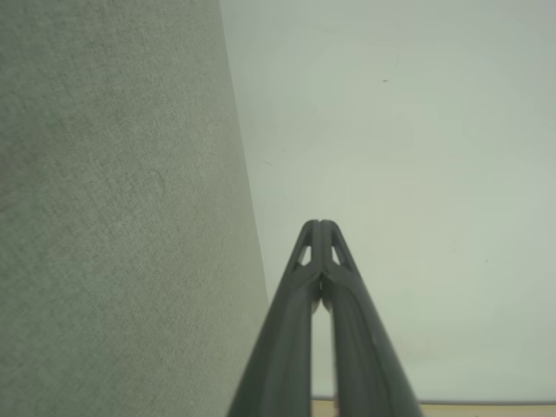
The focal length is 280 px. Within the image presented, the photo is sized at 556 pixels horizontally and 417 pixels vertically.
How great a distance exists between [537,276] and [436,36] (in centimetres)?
61.2

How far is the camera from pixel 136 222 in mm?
201

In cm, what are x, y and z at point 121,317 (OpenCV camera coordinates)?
(-10.1, 7.1, 19.0)

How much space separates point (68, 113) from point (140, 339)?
15.2cm

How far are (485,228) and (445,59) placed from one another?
0.379m

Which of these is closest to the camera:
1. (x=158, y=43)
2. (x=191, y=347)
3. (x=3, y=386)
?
(x=3, y=386)

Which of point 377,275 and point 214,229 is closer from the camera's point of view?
point 214,229

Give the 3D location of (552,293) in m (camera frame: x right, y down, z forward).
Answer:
(0.700, 0.217, 0.621)

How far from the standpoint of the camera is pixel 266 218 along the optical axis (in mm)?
706

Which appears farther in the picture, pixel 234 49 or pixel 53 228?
pixel 234 49

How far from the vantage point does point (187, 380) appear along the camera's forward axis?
0.275 m

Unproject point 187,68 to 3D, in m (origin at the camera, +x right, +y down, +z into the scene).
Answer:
(-0.081, -0.128, 0.270)

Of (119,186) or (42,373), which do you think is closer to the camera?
(42,373)

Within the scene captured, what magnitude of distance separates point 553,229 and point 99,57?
830 mm

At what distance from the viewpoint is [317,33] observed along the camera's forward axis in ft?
1.613

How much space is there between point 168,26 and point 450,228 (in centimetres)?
64.8

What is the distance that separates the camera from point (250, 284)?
48.5 centimetres

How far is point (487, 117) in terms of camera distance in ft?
1.610

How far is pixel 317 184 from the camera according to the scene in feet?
2.083

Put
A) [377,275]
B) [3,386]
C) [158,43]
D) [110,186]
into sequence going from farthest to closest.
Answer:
[377,275] → [158,43] → [110,186] → [3,386]

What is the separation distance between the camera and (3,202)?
0.408ft

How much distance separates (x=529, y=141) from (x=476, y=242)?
24.9 centimetres

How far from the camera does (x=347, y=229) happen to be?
66.8cm
